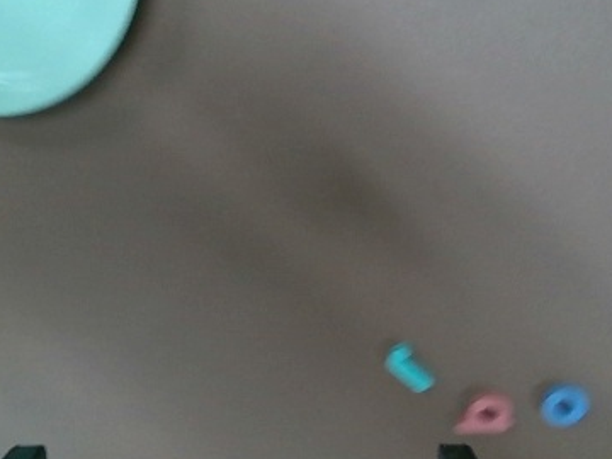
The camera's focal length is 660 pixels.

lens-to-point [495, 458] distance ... 43 centimetres
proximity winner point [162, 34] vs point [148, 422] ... point [162, 34]
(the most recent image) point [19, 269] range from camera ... 43 centimetres
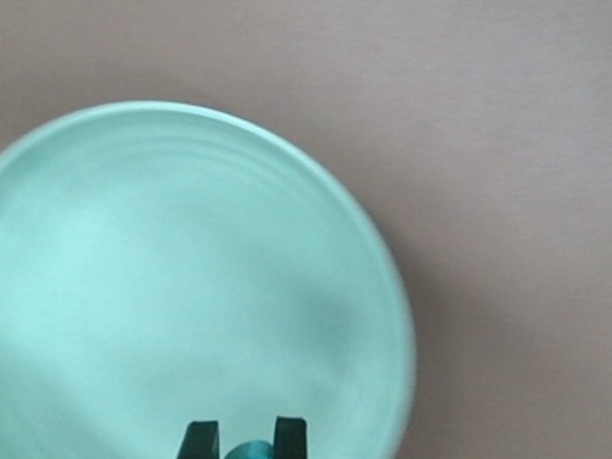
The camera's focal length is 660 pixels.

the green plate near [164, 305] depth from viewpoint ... 28 centimetres
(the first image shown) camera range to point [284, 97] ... 37 centimetres
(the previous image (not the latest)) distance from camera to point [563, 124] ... 36 centimetres
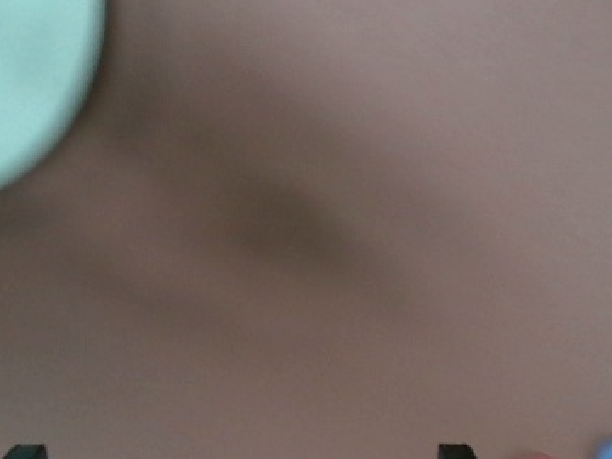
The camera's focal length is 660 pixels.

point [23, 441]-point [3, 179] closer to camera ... point [3, 179]
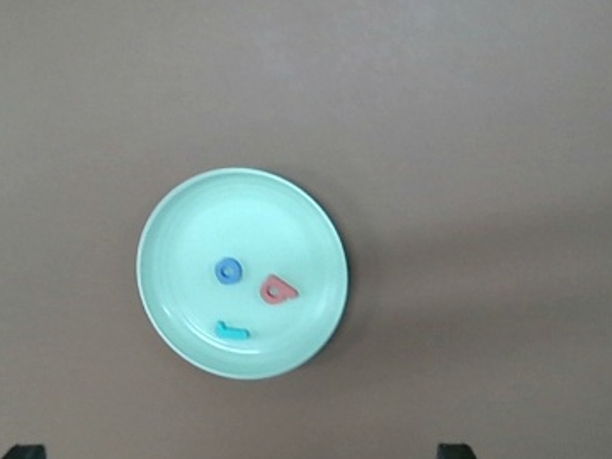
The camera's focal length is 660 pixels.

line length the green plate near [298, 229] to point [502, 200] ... 18 centimetres
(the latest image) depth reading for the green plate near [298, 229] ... 61 centimetres
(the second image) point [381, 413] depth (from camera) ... 26 centimetres
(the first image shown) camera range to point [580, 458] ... 42 centimetres
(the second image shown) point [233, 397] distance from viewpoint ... 28 centimetres
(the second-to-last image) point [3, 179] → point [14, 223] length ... 3 centimetres
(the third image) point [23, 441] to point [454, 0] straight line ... 32 centimetres
